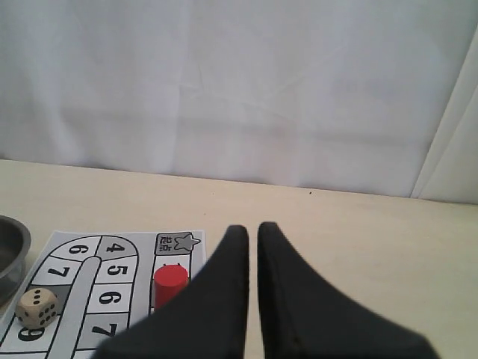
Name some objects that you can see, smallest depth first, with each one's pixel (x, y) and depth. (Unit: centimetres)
- wooden dice: [37, 308]; 36.0 cm
- red cylinder: [169, 280]; 36.7 cm
- number game board: [103, 286]; 43.4 cm

